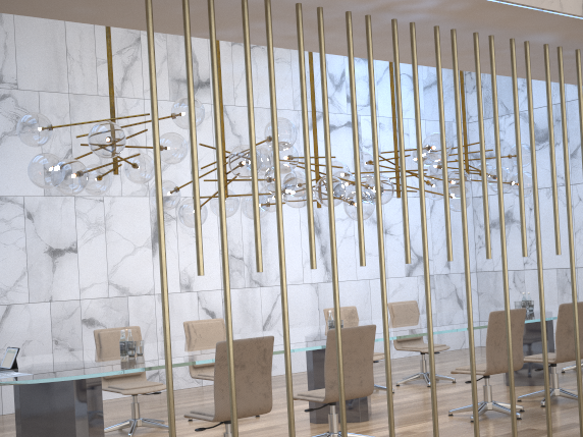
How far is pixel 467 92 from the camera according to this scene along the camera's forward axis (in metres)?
15.2

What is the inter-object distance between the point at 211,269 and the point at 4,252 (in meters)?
2.76

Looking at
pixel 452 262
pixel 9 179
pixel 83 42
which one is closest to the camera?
pixel 9 179

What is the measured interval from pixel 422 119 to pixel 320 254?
10.0 feet

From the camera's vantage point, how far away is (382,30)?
158 inches

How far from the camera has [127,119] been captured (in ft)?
37.7

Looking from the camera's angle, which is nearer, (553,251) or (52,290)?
(52,290)

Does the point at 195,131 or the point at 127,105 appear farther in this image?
the point at 127,105

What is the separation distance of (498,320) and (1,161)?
5.96 metres

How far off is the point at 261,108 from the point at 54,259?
3.69 meters

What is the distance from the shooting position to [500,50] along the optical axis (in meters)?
4.52

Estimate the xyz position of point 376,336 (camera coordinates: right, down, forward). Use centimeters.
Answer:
(75, 104, 792)

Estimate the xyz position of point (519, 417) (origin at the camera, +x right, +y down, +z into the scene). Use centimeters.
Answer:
(205, 179, 804)

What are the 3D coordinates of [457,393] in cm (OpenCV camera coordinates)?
(182, 193, 984)

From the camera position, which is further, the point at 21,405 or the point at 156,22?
the point at 21,405

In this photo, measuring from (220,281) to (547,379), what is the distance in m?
8.32

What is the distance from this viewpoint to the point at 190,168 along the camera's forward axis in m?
12.0

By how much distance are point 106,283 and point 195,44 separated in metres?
3.43

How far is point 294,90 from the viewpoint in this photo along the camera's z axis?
1309 cm

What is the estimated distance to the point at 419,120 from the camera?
3.70 m

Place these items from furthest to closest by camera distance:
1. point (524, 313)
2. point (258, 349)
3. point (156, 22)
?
point (524, 313)
point (258, 349)
point (156, 22)

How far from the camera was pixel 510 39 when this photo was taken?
4.09 m

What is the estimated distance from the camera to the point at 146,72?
11709mm
